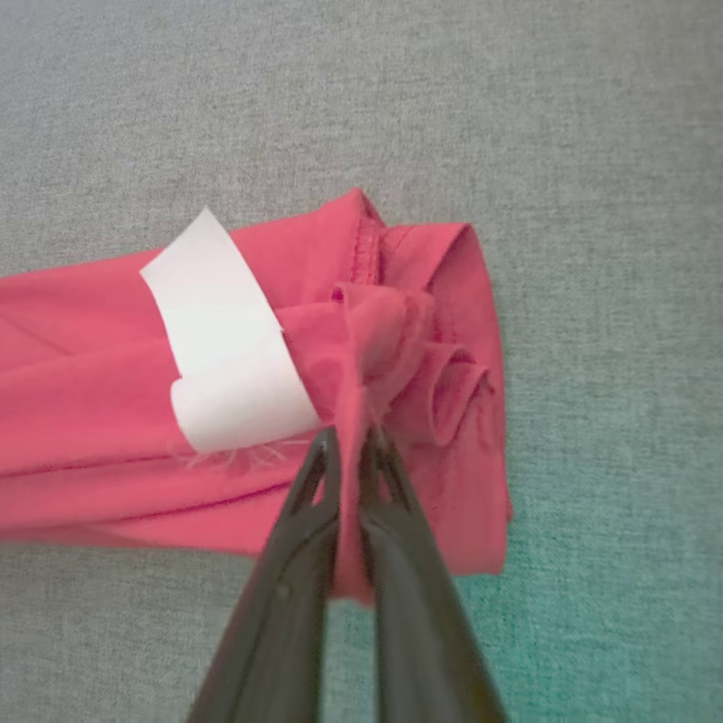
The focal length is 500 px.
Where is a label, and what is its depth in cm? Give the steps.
Location: (223, 341)
Endpoints: (172, 352), (272, 312)
Size in the image = sqrt((272 - 172)^2 + (352 - 312)^2) = 108 px
True size ≈ 2.6 cm
Distance = focal length * true size / size in the image = 500 * 2.6 / 108 = 12.0 cm
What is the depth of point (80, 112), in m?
0.20
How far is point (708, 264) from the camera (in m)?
0.12
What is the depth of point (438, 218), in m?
0.14
